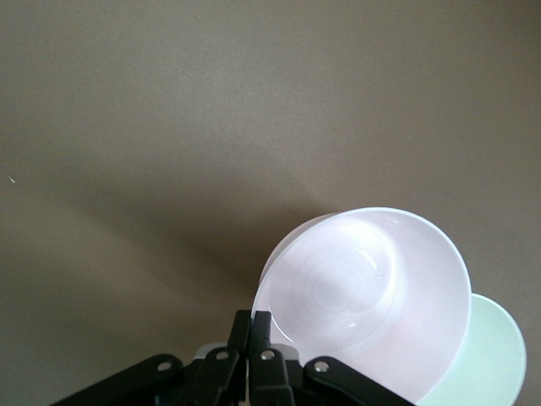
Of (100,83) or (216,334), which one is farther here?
(216,334)

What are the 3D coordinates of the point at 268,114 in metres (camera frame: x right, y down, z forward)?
(-0.003, -0.065, 0.233)

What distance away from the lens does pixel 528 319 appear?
0.279 m

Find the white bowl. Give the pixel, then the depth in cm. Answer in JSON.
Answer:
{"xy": [498, 356], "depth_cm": 25.1}

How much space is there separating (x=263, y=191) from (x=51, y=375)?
8.39 inches

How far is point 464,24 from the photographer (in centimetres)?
23.6

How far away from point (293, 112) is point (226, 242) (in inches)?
4.22

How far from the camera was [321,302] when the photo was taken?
214mm

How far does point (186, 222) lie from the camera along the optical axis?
240mm

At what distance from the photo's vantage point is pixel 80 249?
0.235 m

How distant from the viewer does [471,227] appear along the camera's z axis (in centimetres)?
26.1

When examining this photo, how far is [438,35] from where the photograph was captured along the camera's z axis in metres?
0.235

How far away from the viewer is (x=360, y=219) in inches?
8.11

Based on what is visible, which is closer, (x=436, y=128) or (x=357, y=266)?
(x=357, y=266)

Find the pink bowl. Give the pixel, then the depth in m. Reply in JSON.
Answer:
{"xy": [373, 297], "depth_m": 0.214}

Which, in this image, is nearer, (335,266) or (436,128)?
(335,266)

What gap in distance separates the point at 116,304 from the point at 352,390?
0.205 m

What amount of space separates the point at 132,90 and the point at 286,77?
10.7cm

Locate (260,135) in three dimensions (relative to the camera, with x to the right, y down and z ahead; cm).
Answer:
(-0.9, -5.1, 23.5)
